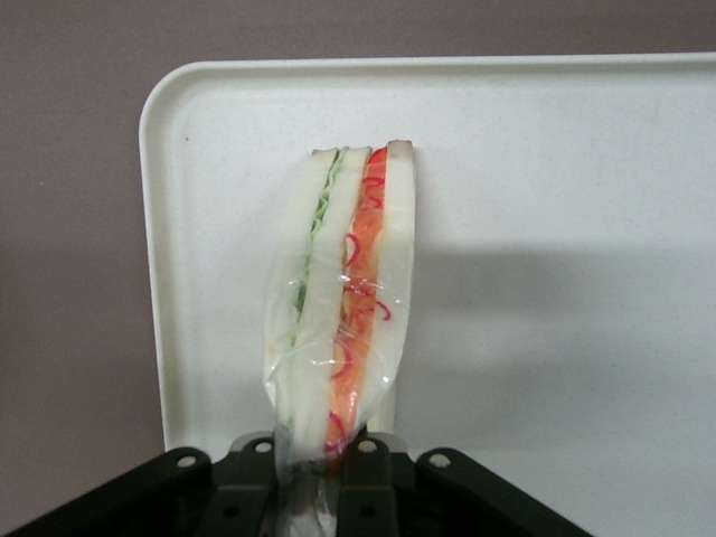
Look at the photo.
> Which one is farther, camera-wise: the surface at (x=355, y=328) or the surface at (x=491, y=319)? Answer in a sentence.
Comparing how far the surface at (x=355, y=328) and the surface at (x=491, y=319) are from the camera, the farther is the surface at (x=491, y=319).
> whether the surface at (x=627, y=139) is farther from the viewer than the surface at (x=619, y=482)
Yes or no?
no
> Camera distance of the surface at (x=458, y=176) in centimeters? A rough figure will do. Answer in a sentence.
The z-distance from the camera to the surface at (x=458, y=176) is 20 centimeters.
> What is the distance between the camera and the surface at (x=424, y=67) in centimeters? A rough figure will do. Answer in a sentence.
The distance between the lens and the surface at (x=424, y=67) is 19 centimeters.
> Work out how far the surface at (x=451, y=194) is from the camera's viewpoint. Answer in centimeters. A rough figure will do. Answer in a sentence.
The z-distance from the camera to the surface at (x=451, y=194) is 20 centimeters.
